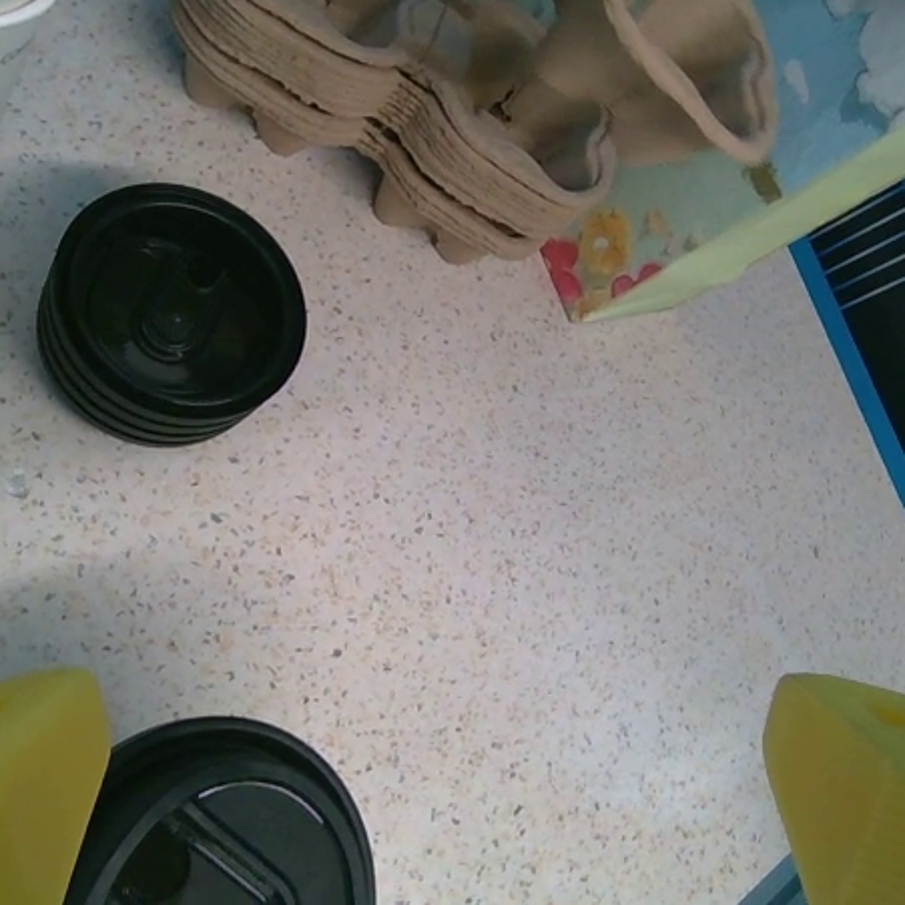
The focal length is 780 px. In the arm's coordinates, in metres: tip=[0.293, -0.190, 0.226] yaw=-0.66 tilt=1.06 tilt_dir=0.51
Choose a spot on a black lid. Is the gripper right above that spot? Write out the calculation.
Black lid: pixel (219, 811)
Spot straight below the gripper: (142, 752)
Error right in the picture ≈ 0.018 m
Error up in the picture ≈ -0.013 m
Picture right, in the arm's axes = (cos(yaw), sin(yaw)) = (cos(-0.66), sin(-0.66)) = (0.790, -0.613)
Picture up, in the arm's axes = (-sin(yaw), cos(yaw)) = (0.613, 0.790)
Move = error right · picture right + error up · picture up = 0.018 · (0.790, -0.613) + (-0.013) · (0.613, 0.790) = (0.006, -0.021) m
Target = tip + move = (0.293, -0.190) + (0.006, -0.021) = (0.299, -0.211) m
Length of the move = √(0.006² + (-0.021)²) = 0.022 m
Lined up (within 0.02 m)? 0.022 ≥ 0.02, so no
